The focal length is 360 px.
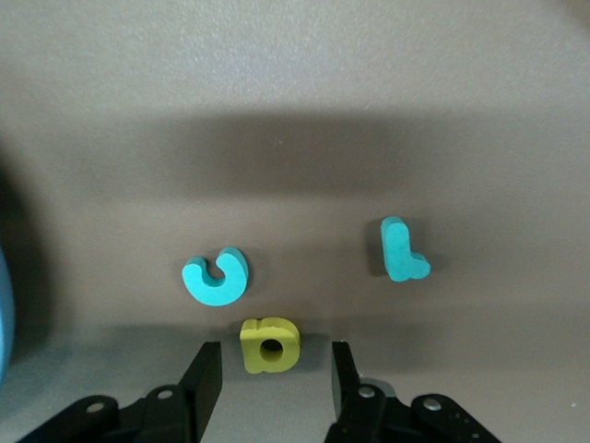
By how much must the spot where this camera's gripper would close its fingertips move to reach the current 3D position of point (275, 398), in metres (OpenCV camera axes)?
(-0.001, 0.021, 0.007)

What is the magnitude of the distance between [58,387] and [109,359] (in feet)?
0.096

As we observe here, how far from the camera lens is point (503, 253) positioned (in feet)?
0.488

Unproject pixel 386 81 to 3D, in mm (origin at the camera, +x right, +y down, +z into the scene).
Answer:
(31, -50, 125)

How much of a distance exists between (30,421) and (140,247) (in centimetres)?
10.9

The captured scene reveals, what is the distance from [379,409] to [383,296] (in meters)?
0.055

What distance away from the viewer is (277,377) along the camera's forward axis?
167 millimetres

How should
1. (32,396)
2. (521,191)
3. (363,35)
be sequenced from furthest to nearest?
1. (32,396)
2. (521,191)
3. (363,35)

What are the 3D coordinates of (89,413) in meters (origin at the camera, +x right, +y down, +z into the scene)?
(-0.061, 0.055, 0.103)

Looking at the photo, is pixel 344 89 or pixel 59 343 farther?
pixel 59 343

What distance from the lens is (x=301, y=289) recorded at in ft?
0.498

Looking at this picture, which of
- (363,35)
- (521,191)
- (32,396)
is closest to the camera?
(363,35)

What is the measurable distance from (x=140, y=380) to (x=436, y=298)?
0.459 feet

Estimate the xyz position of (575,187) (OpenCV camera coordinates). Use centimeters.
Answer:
(11.0, -1.5, 14.0)

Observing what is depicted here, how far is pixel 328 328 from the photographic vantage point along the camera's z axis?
0.159 m

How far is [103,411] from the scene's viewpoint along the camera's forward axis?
0.105 m

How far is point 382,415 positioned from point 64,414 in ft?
0.304

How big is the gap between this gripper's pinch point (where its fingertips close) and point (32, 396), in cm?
11.4

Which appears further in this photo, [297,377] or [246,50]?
[297,377]

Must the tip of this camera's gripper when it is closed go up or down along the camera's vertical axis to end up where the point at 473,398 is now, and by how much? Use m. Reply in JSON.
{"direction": "down", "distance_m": 0.023}

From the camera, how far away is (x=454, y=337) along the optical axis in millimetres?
162

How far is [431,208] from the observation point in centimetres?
14.1

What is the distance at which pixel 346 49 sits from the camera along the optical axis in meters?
0.121

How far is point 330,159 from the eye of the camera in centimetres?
13.4

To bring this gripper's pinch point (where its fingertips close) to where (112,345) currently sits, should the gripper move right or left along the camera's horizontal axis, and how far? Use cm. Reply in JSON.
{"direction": "left", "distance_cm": 7.2}

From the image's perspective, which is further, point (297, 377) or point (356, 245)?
point (297, 377)
